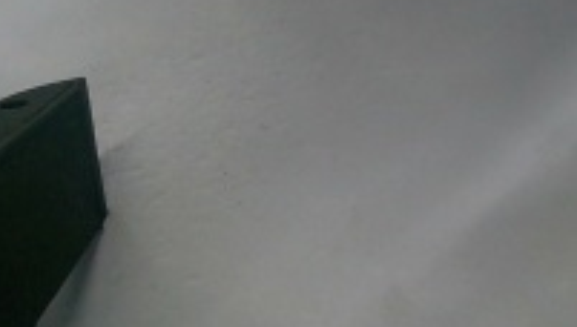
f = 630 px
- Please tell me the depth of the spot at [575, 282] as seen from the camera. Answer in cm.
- Around 9.2 centimetres.
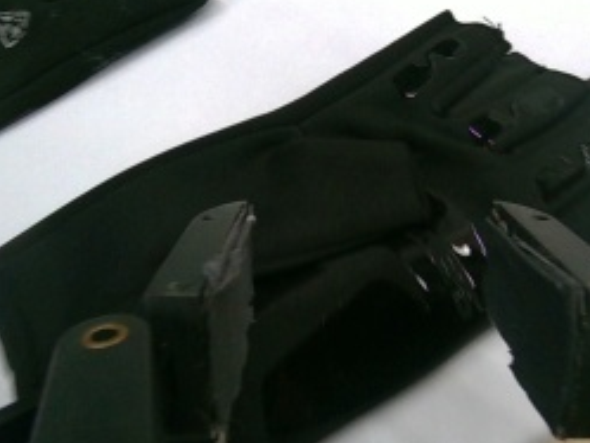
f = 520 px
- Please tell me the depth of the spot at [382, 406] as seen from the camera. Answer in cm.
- Around 13.2 centimetres.
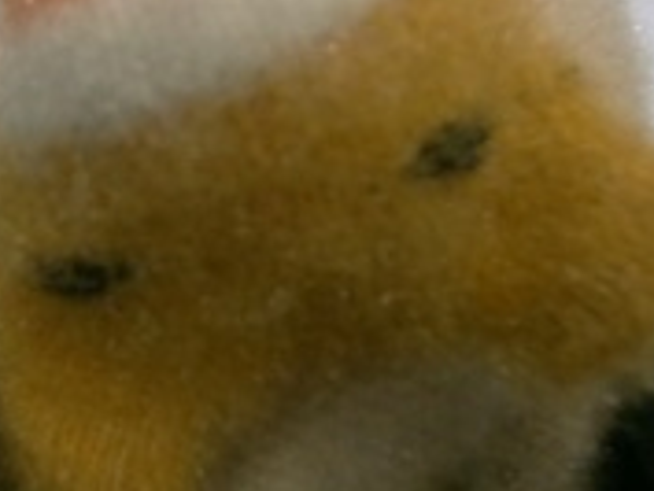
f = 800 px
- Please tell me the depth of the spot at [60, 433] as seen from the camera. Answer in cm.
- Around 5.9 centimetres.
